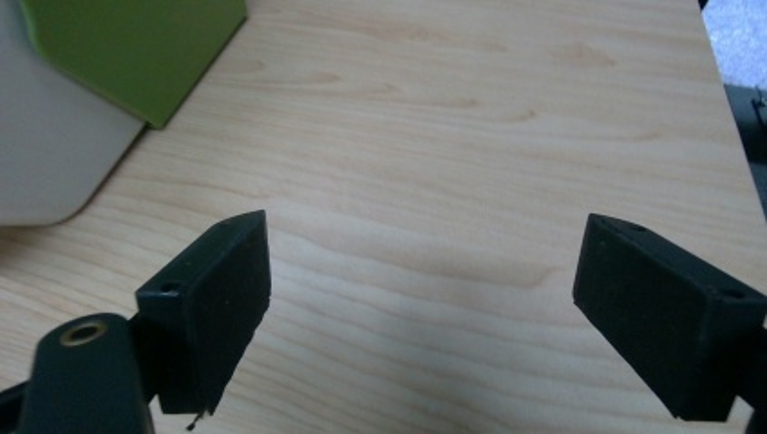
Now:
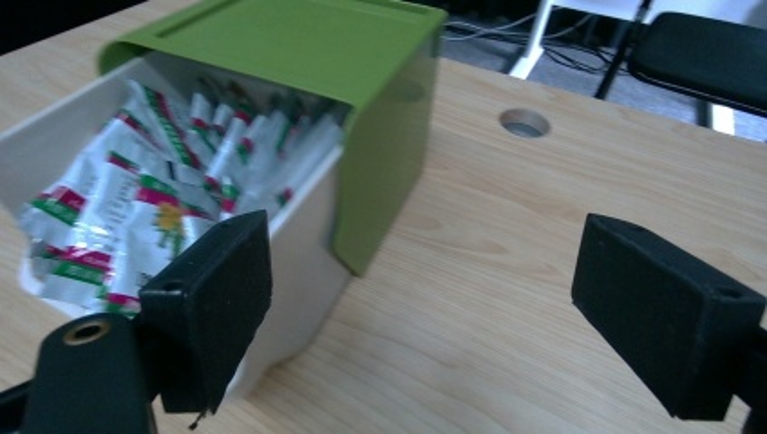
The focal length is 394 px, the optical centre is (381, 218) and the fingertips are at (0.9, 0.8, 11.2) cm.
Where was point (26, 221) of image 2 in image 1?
out of view
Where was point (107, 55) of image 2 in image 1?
out of view
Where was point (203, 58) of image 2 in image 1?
out of view
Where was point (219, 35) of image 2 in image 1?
out of view
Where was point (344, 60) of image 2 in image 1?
out of view
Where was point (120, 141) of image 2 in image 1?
out of view
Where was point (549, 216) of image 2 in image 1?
[392, 39]
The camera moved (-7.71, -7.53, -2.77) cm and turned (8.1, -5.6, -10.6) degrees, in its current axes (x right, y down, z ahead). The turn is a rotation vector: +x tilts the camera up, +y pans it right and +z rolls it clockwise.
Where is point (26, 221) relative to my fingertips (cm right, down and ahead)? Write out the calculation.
In image 1: out of view, so can't triangulate
Depth by eye ≈ 16.3 cm
Right of the camera ≈ -14.9 cm
Down from the camera ≈ 0.1 cm
From the fingertips = (right, down, depth) - fingertips = (-14.9, 0.1, 16.3) - (0.9, 0.8, 11.2) = (-15.8, -0.7, 5.1) cm
Between the fingers? no
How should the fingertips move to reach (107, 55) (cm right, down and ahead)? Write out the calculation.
In image 1: out of view, so can't triangulate
Depth by eye ≈ 19.7 cm
Right of the camera ≈ -13.9 cm
Down from the camera ≈ -8.3 cm
From the fingertips = (right, down, depth) - fingertips = (-13.9, -8.3, 19.7) - (0.9, 0.8, 11.2) = (-14.8, -9.1, 8.5) cm
Between the fingers? no
